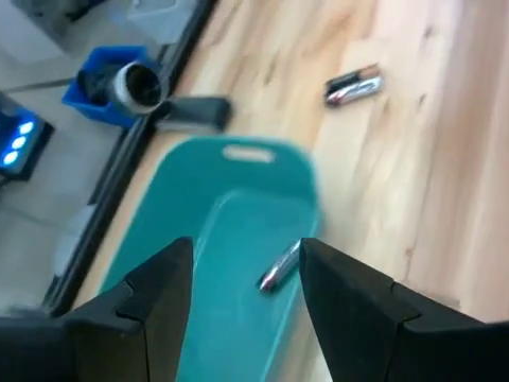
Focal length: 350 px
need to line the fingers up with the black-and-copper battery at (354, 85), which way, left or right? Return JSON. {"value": "right"}
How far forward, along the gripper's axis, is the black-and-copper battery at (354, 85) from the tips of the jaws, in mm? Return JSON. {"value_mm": 236}
